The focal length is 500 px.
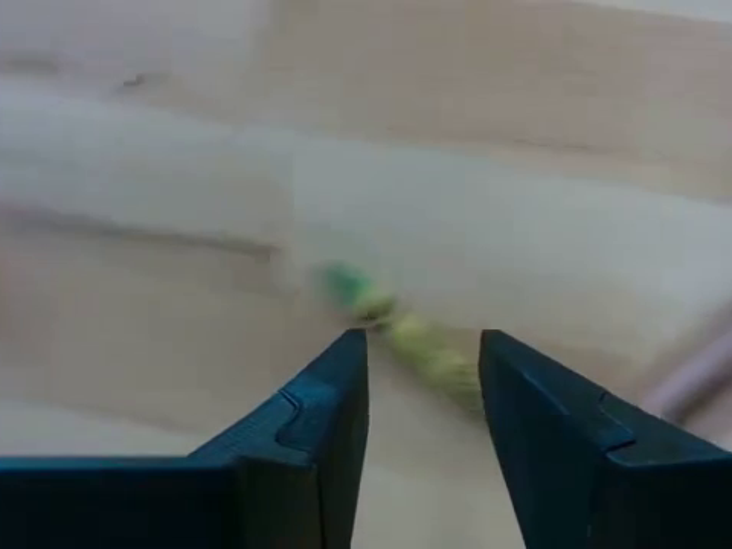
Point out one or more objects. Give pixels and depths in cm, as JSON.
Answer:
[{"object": "blurred green crayon", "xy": [400, 336], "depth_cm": 13.5}]

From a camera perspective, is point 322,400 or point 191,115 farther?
point 191,115

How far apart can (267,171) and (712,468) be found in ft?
0.385

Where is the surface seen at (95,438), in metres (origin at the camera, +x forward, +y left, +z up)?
(0.147, 0.079, -0.048)

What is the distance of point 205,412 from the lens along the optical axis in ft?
0.471

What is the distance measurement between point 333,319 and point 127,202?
65 millimetres

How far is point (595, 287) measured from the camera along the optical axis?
0.131m

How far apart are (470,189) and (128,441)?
0.398 ft

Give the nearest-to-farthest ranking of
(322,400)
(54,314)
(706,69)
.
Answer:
(322,400) → (706,69) → (54,314)

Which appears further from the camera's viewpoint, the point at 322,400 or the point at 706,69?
the point at 706,69

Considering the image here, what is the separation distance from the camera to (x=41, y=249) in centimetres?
14.2

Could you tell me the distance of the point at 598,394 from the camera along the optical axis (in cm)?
7.3

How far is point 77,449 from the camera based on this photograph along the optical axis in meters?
0.148

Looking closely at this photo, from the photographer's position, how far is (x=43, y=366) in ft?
0.478

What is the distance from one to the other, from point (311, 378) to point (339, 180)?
0.223 feet

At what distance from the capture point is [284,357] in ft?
0.459

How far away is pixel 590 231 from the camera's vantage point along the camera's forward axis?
0.424 ft

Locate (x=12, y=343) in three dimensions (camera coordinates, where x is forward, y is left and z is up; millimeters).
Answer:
(145, 101, -20)
